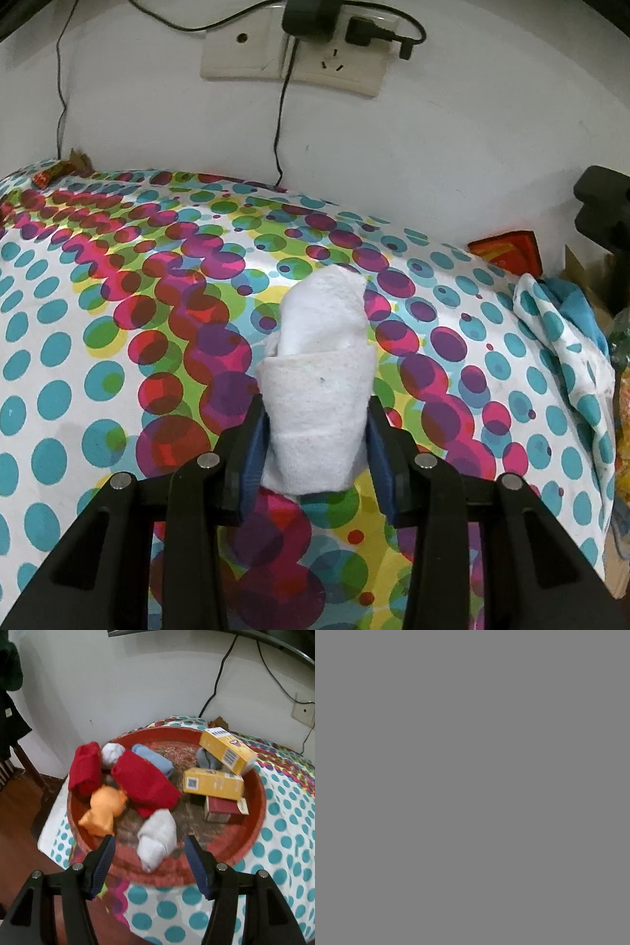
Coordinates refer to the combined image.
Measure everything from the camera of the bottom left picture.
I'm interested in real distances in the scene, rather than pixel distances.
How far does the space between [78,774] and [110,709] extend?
41.4 cm

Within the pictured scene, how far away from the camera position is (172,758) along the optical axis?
313mm

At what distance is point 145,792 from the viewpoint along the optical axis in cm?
20.4

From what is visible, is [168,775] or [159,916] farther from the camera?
[168,775]

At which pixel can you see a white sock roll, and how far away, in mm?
(156, 840), 161 mm

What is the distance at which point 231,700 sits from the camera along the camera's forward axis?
1.112 feet

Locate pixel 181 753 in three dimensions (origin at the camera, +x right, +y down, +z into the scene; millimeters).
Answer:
(53, -77, 324)

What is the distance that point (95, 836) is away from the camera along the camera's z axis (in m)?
0.196

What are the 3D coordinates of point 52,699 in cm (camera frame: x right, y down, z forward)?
(-51.0, -45.2, 50.4)

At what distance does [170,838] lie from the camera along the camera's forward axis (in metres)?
0.165

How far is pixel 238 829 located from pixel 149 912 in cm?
16.8

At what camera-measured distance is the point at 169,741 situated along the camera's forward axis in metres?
0.356

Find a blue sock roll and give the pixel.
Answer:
[154,758]

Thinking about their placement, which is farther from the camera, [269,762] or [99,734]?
[99,734]

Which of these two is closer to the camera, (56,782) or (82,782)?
(82,782)

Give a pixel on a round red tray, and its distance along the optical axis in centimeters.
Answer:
[258,814], 17.1 centimeters

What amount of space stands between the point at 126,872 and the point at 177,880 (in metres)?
0.052

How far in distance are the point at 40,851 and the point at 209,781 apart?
125.3cm

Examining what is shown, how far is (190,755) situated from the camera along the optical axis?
1.041ft

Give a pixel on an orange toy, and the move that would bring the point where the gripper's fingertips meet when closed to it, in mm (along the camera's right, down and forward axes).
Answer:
(103, 809), offset (-64, -14, 58)

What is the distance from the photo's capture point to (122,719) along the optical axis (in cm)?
51.6
